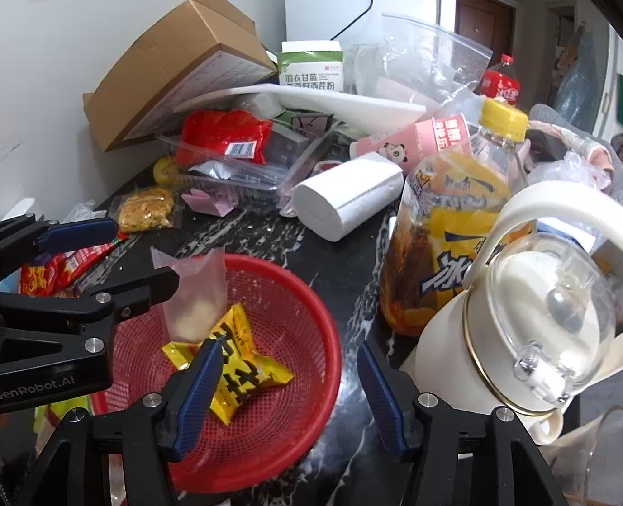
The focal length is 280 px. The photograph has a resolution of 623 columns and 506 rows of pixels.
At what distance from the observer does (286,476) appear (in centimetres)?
15.0

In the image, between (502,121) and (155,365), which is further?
(155,365)

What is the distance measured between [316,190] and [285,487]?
0.894ft

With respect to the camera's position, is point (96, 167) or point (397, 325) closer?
point (397, 325)

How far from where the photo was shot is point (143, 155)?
1.549ft

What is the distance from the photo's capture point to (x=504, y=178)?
12.8 cm

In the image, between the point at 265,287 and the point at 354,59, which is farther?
the point at 354,59

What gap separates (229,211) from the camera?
35.9 centimetres

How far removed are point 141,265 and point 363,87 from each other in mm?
472

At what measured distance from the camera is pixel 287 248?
1.020ft

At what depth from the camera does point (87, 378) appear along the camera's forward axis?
64 millimetres

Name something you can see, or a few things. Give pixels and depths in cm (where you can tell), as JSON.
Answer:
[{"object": "white jug", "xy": [535, 324]}, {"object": "yellow snack packet", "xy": [242, 360], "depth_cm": 17.7}]

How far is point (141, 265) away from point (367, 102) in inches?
13.02

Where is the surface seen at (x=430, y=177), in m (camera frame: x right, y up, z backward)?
(0.073, 0.046, -0.156)

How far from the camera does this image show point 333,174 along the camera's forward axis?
0.313 metres

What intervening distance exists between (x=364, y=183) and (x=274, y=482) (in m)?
0.300

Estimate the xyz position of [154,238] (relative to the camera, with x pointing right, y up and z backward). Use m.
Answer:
(-0.204, 0.022, -0.322)

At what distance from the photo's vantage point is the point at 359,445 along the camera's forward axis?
6.64 inches
